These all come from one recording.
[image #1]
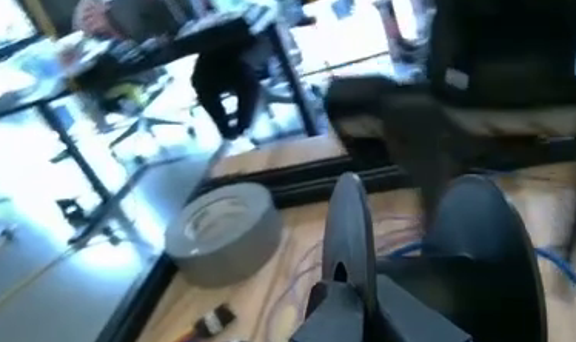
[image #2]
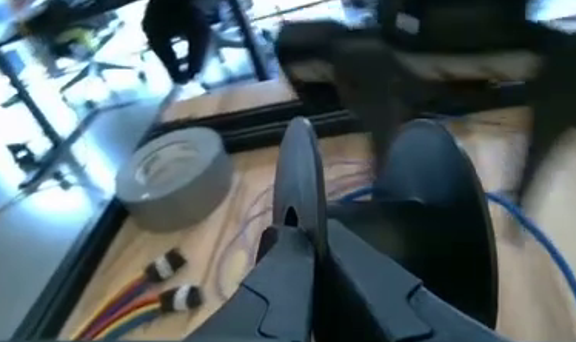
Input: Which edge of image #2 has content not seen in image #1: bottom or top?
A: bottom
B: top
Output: A
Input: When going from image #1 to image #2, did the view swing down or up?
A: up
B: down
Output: B
